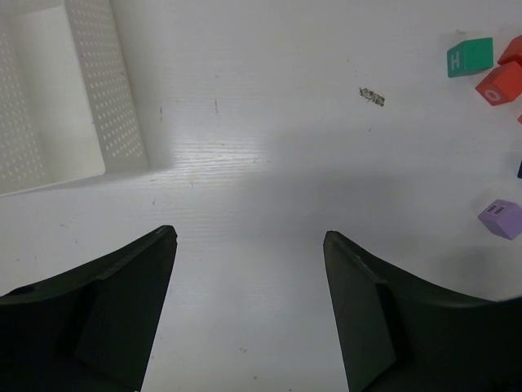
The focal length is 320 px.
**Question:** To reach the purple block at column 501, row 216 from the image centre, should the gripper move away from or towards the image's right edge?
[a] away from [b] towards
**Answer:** [b]

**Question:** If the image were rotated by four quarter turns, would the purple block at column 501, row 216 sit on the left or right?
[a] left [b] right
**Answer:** [b]

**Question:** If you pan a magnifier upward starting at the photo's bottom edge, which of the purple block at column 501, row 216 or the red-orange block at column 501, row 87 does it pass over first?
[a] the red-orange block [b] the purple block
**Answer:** [b]

